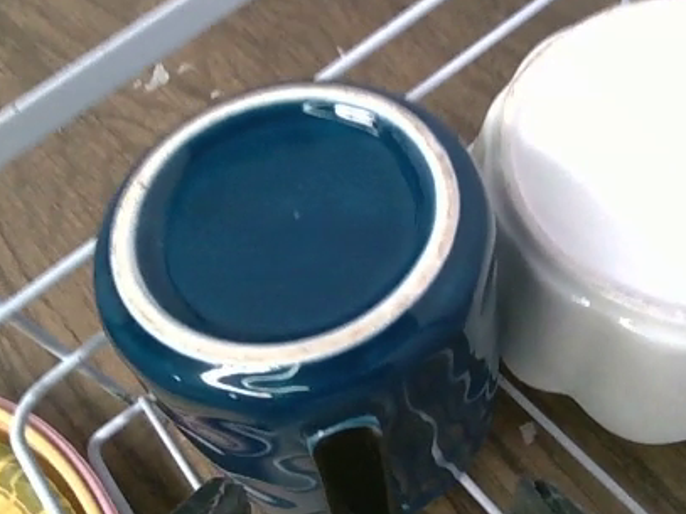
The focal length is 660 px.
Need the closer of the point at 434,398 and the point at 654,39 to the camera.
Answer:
The point at 434,398.
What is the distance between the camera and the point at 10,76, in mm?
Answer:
~329 mm.
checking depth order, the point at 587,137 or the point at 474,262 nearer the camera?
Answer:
The point at 474,262.
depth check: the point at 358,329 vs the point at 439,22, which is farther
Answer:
The point at 439,22.
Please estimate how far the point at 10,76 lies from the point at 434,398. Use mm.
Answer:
~293 mm.
